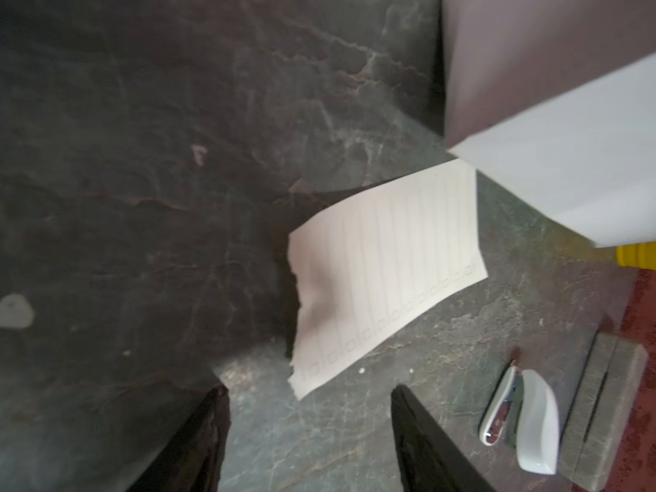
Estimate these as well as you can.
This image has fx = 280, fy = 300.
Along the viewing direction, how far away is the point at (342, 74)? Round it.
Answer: The depth is 4 inches.
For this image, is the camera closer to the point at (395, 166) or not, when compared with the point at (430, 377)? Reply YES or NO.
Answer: YES
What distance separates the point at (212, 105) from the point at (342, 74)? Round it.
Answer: Approximately 2 inches.
